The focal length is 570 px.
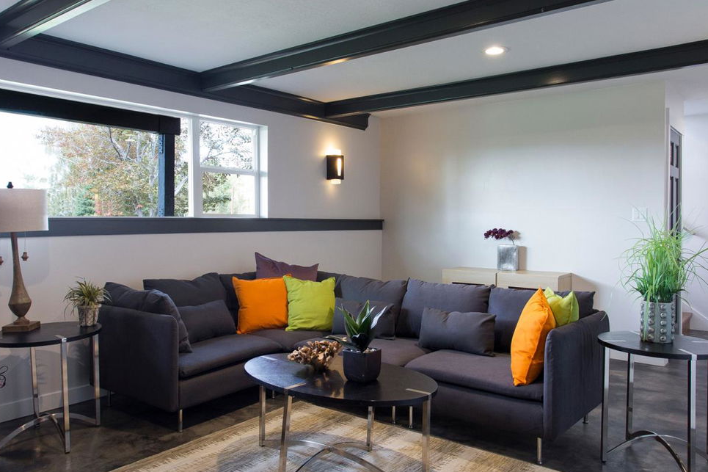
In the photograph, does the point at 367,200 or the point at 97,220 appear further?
the point at 367,200

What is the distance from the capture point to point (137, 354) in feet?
11.8

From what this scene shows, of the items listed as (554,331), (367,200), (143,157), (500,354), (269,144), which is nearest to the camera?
(554,331)

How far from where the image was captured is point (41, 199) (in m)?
3.39

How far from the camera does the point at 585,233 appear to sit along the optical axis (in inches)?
221

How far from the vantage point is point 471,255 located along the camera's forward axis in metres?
6.38

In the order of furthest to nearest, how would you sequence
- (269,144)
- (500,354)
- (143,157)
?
(269,144), (143,157), (500,354)

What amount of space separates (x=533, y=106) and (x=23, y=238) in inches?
188

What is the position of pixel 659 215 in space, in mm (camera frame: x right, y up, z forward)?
(2732, 175, 5196)

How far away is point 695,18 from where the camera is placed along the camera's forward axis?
3.68 m

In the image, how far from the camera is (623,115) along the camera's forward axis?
213 inches

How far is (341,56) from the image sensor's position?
408cm

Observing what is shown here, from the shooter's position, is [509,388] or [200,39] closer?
[509,388]

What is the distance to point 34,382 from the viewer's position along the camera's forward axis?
364cm

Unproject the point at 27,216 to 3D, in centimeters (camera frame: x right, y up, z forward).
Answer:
(-190, 11, 329)

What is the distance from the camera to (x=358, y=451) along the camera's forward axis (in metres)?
3.25

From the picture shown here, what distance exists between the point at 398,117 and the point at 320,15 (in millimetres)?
3457

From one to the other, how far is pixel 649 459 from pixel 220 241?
366cm

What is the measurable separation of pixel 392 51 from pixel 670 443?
3.20 m

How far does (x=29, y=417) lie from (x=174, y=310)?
4.37 feet

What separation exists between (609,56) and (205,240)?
11.9 ft

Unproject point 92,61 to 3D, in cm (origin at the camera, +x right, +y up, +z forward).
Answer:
(-190, 126, 418)

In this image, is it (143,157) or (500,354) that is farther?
(143,157)
